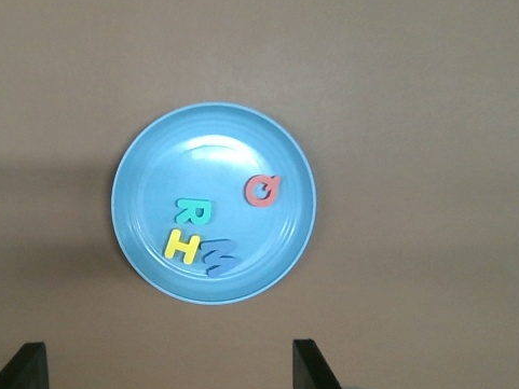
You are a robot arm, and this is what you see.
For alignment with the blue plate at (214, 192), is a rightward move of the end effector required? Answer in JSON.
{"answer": true}
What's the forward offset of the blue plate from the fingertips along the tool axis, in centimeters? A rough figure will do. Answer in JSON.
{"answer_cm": 26}
